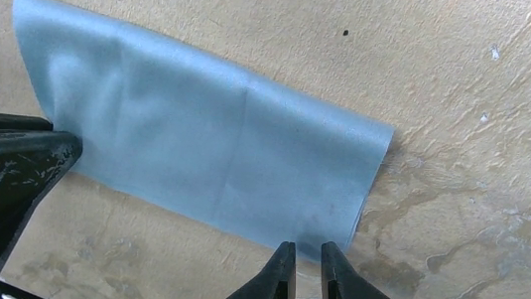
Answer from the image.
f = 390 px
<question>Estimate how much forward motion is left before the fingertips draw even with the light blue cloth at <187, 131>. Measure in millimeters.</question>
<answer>The light blue cloth at <187, 131> is 35 millimeters ahead.</answer>
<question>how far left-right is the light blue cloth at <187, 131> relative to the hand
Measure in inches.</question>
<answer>About 1.8 inches left.</answer>
